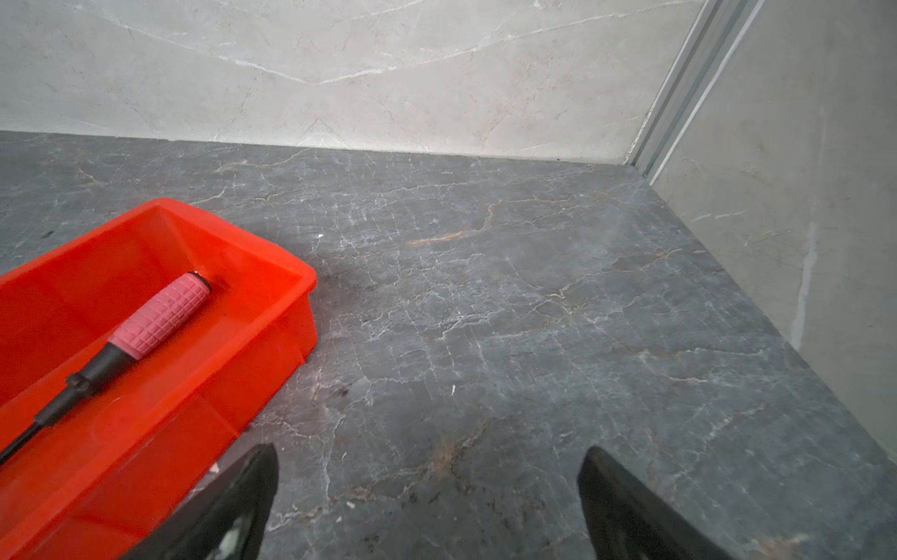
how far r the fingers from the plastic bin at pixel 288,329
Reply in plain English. Straight-line range from the fingertips to the plastic bin at pixel 288,329: 112mm.
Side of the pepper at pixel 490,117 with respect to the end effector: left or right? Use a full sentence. No pepper in view, so I can't say.
